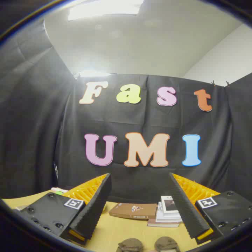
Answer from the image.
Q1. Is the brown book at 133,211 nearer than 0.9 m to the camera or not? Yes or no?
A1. yes

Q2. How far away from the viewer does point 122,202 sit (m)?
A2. 0.754

